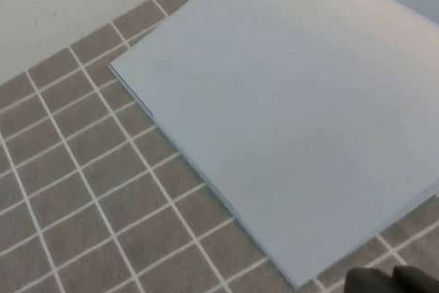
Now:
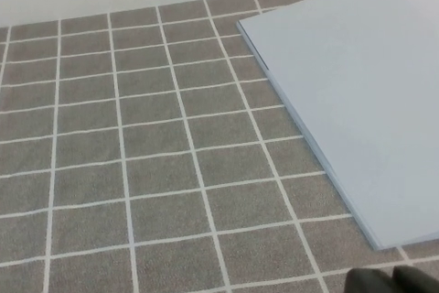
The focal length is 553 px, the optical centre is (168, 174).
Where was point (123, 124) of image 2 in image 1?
[42, 228]
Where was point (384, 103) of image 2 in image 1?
[264, 123]
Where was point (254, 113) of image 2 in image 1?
[155, 171]
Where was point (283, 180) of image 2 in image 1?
[201, 241]
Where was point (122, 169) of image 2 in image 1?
[57, 282]
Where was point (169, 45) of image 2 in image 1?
[54, 115]
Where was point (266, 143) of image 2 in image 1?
[175, 202]
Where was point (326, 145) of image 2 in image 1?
[226, 187]
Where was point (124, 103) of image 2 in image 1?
[35, 203]
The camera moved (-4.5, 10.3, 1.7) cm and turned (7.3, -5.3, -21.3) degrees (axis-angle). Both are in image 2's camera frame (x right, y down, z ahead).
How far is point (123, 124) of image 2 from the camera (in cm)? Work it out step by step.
In image 1: (42, 228)
Lens distortion: small
Without the rotation = (42, 228) rotated by (-7.3, 5.3, 21.3) degrees = (68, 257)
Shift in y = 257 − 124 = 133 px
Pixels from centre = 257 − 174 = 83 px
Depth = (focal length × move down − pixels from centre × move ahead) / shift = (553 × 10.3 − 83 × 1.7) / 133 = (5695.9 − 141.1) / 133 = 5554.8 / 133 = 41.8 cm
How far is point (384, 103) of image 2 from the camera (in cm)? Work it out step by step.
In image 1: (264, 123)
Lens distortion: small
Without the rotation = (264, 123) rotated by (-7.3, 5.3, 21.3) degrees = (316, 240)
Shift in y = 240 − 103 = 137 px
Pixels from centre = 240 − 174 = 66 px
Depth = (focal length × move down − pixels from centre × move ahead) / shift = (553 × 10.3 − 66 × 1.7) / 137 = (5695.9 − 112.2) / 137 = 5583.7 / 137 = 40.8 cm
